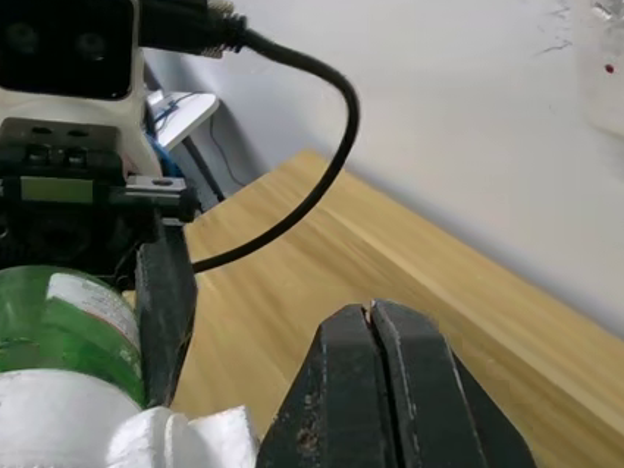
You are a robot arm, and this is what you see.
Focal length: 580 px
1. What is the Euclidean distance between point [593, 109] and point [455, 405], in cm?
Around 25.1 centimetres
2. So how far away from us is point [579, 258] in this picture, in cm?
Around 39.5 centimetres
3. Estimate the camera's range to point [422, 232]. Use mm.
Around 515 millimetres
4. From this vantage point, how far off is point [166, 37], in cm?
Around 16.1 centimetres
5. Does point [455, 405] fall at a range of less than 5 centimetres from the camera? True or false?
False
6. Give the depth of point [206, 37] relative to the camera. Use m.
Around 0.163 metres
